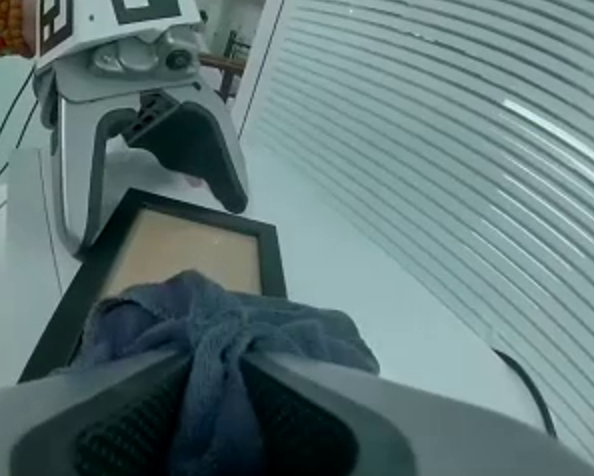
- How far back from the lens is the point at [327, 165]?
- 22.1 in.
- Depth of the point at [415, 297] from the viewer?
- 10.7 in.
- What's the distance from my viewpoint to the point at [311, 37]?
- 20.9 in.
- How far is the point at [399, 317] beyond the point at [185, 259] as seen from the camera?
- 2.9 in.
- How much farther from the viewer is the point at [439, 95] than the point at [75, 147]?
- 11.4 in.
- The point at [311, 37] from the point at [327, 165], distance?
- 10.3 in.
